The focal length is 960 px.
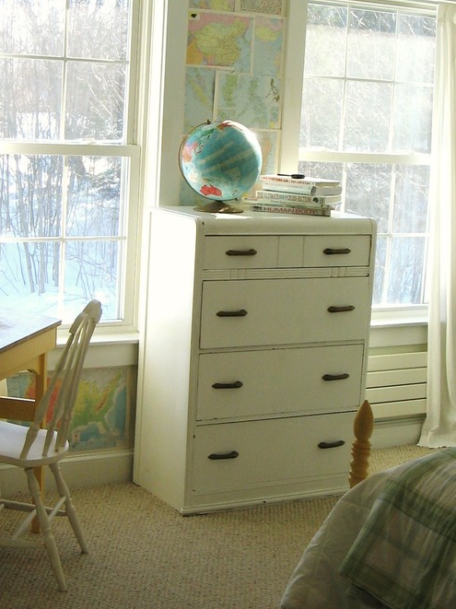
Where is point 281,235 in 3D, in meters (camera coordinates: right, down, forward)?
(0.20, -0.26, 3.69)

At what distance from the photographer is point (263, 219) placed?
144 inches

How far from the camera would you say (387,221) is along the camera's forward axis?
463 cm

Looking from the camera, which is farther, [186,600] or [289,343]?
[289,343]

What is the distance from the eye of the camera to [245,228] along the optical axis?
361 cm

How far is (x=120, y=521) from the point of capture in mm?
3655

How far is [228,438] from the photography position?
147 inches

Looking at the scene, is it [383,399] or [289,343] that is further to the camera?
[383,399]

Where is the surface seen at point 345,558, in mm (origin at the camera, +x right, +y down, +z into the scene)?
(274, 591, 2269)

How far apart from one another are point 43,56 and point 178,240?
921 millimetres

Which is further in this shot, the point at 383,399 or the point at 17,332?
the point at 383,399

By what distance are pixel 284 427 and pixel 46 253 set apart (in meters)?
1.19

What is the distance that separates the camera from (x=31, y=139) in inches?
150

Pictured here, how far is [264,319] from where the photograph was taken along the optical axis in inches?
146

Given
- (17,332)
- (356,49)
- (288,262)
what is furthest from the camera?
(356,49)

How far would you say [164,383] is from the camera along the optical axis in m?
3.82

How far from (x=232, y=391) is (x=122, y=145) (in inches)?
44.5

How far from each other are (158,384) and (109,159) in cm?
96

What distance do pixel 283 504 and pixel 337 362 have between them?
609mm

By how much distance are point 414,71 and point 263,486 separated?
6.89 ft

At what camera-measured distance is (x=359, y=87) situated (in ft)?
14.6

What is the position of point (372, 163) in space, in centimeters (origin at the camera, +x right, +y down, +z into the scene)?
(68, -66, 451)

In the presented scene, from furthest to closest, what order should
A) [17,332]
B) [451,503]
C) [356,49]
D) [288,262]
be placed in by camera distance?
[356,49], [288,262], [17,332], [451,503]
